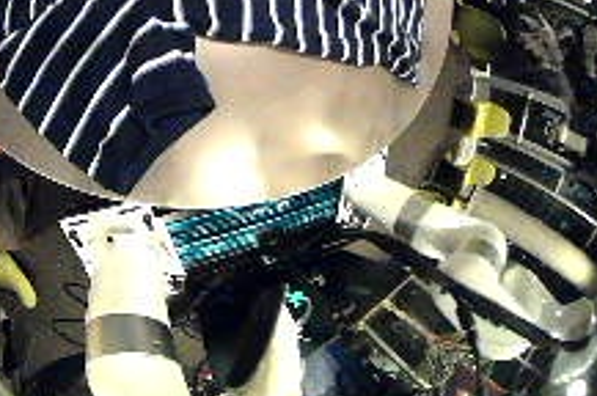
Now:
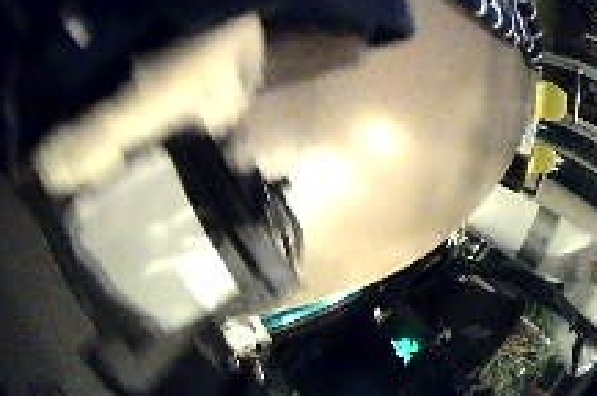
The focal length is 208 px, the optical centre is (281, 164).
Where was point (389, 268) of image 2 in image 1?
[241, 195]
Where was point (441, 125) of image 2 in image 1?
[261, 114]
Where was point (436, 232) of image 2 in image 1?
[278, 181]
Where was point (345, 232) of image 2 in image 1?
[202, 160]
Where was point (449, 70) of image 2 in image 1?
[267, 85]
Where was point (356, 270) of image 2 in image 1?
[215, 188]
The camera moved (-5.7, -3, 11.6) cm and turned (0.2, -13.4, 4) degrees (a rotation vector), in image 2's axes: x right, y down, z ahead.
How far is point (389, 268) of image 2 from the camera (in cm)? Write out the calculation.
Same point in image 1: (241, 195)
Lens distortion: too large to triangulate
Estimated depth ≈ 11.6 cm
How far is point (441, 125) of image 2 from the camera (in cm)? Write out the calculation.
Same point in image 1: (261, 114)
Lens distortion: too large to triangulate
Estimated depth ≈ 8.9 cm
